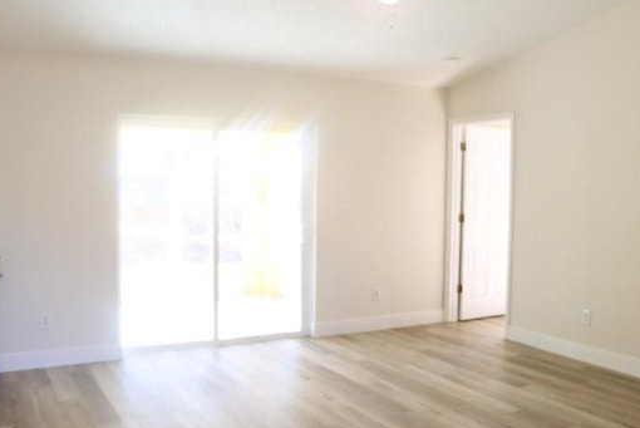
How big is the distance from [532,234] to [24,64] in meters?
4.50

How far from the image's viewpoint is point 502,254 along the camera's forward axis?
6812 millimetres

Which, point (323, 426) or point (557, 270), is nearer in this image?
point (323, 426)

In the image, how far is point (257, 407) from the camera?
3.96 meters

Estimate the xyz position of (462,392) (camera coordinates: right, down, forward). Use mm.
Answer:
(1011, 1262, 4240)

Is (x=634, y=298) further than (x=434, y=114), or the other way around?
(x=434, y=114)

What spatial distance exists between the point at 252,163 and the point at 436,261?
2.30 m

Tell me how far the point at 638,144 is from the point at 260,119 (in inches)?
126

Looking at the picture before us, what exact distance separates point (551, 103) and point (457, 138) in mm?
1268

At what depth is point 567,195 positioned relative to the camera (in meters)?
5.13

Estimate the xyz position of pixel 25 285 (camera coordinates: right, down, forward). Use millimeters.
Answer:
(-2263, 549, 4763)

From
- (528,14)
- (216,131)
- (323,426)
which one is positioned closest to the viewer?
(323,426)

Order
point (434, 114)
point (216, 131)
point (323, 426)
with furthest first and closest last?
point (434, 114)
point (216, 131)
point (323, 426)

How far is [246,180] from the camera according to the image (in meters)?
5.60

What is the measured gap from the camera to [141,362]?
499 cm

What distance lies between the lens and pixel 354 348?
5425mm

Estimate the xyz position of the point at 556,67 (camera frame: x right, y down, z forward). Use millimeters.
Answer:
(2092, -1298, 5176)

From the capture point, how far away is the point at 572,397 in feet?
13.6

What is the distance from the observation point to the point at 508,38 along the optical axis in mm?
5056

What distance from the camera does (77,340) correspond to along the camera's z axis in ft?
16.2

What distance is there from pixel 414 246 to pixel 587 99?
2.29 meters

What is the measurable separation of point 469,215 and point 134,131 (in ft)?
11.7

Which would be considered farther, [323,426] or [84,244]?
[84,244]
